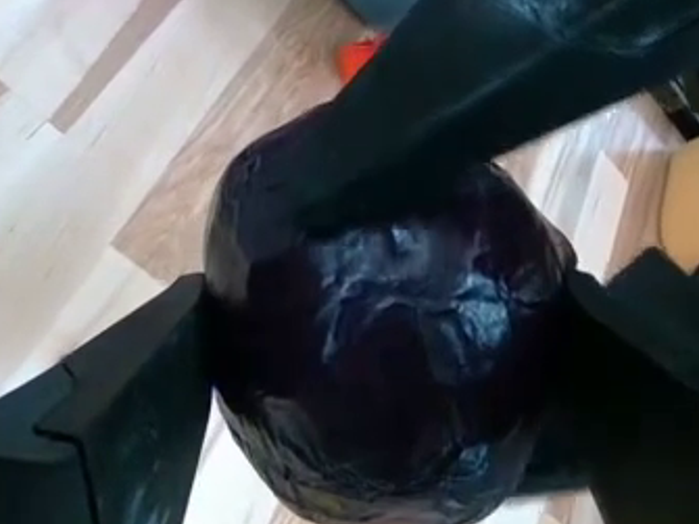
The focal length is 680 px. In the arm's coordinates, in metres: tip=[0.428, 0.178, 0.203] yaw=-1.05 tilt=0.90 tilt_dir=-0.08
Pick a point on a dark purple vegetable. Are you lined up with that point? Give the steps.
Dark purple vegetable: pixel (387, 322)
Where the gripper would land if it went straight down: (378, 307)
Offset right in the picture ~ -0.015 m
Offset up in the picture ~ -0.005 m
Picture right, in the arm's axes = (cos(yaw), sin(yaw)) = (cos(-1.05), sin(-1.05)) = (0.498, -0.867)
Picture up, in the arm's axes = (-sin(yaw), cos(yaw)) = (0.867, 0.498)
Move = offset right * picture right + offset up * picture up = -0.015 * (0.498, -0.867) + (-0.005) * (0.867, 0.498) = (-0.012, 0.011) m
Goal = tip + move = (0.428, 0.178) + (-0.012, 0.011) = (0.416, 0.189) m
Distance to move = sqrt((-0.012)**2 + 0.011**2) = 0.016 m
Lined up (within 0.02 m)? 0.016 < 0.02, so yes
